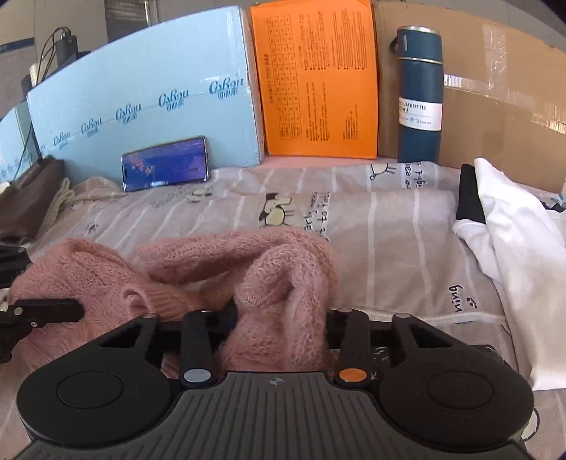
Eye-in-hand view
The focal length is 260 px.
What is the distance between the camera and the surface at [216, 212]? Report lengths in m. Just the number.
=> 0.274
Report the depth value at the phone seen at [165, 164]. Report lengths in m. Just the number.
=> 0.392
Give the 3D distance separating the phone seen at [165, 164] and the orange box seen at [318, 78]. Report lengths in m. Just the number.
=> 0.281
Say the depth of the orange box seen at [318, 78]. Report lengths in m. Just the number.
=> 0.358
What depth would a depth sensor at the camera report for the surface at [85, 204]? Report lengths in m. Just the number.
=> 0.373
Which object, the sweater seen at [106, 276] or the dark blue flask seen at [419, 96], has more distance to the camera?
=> dark blue flask
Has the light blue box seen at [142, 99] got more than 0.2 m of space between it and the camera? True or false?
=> true
